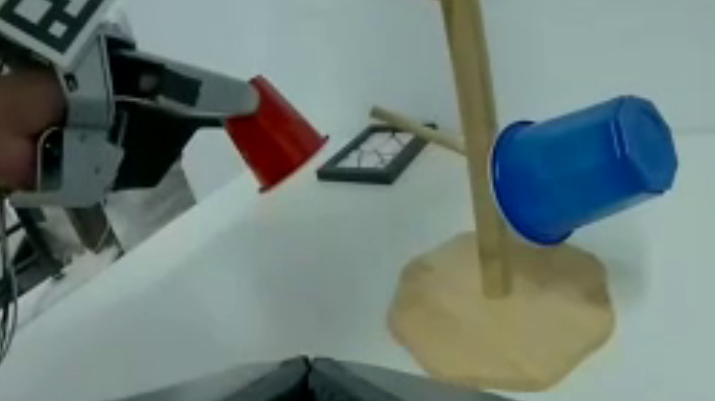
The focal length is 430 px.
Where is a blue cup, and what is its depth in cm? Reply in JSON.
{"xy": [563, 174], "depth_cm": 19.6}
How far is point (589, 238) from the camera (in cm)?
32.2
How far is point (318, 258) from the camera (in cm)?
41.4
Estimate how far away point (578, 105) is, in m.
0.48
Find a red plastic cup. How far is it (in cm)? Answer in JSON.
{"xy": [275, 139], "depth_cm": 32.5}
